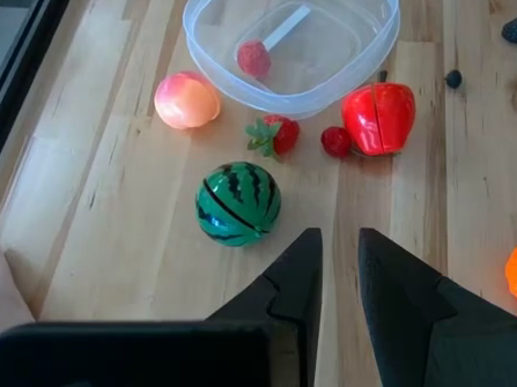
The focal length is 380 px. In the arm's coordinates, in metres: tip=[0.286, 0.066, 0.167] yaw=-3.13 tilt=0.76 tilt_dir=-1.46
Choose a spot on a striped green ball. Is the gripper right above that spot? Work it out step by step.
Striped green ball: at (238, 195)
Going straight down, the gripper lands at: (351, 306)
Error right in the image ~ -0.071 m
Error up in the image ~ 0.066 m
Image right, in the arm's axes = (cos(yaw), sin(yaw)) = (cos(-3.13), sin(-3.13)) = (-1.000, -0.012)
Image up, in the arm's axes = (-sin(yaw), cos(yaw)) = (0.012, -1.000)
Move = error right * image right + error up * image up = -0.071 * (-1.000, -0.012) + 0.066 * (0.012, -1.000) = (0.072, -0.065) m
New position = tip + move = (0.286, 0.066) + (0.072, -0.065) = (0.358, 0.001) m
Length of the move = sqrt(0.072**2 + (-0.065)**2) = 0.097 m
Lined up (within 0.02 m)? 0.097 >= 0.02, so no
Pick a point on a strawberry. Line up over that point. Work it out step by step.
Strawberry: at (275, 132)
Going straight down, the gripper lands at: (351, 306)
Error right in the image ~ -0.054 m
Error up in the image ~ 0.132 m
Image right, in the arm's axes = (cos(yaw), sin(yaw)) = (cos(-3.13), sin(-3.13)) = (-1.000, -0.012)
Image up, in the arm's axes = (-sin(yaw), cos(yaw)) = (0.012, -1.000)
Move = error right * image right + error up * image up = -0.054 * (-1.000, -0.012) + 0.132 * (0.012, -1.000) = (0.056, -0.131) m
New position = tip + move = (0.286, 0.066) + (0.056, -0.131) = (0.342, -0.065) m
Length of the move = sqrt(0.056**2 + (-0.131)**2) = 0.142 m
Lined up already (within 0.02 m)? 0.142 >= 0.02, so no
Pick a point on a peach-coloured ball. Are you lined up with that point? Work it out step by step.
Peach-coloured ball: at (187, 98)
Going straight down, the gripper lands at: (351, 306)
Error right in the image ~ -0.127 m
Error up in the image ~ 0.160 m
Image right, in the arm's axes = (cos(yaw), sin(yaw)) = (cos(-3.13), sin(-3.13)) = (-1.000, -0.012)
Image up, in the arm's axes = (-sin(yaw), cos(yaw)) = (0.012, -1.000)
Move = error right * image right + error up * image up = -0.127 * (-1.000, -0.012) + 0.160 * (0.012, -1.000) = (0.129, -0.158) m
New position = tip + move = (0.286, 0.066) + (0.129, -0.158) = (0.415, -0.092) m
Length of the move = sqrt(0.129**2 + (-0.158)**2) = 0.204 m
Lined up (within 0.02 m)? 0.204 >= 0.02, so no
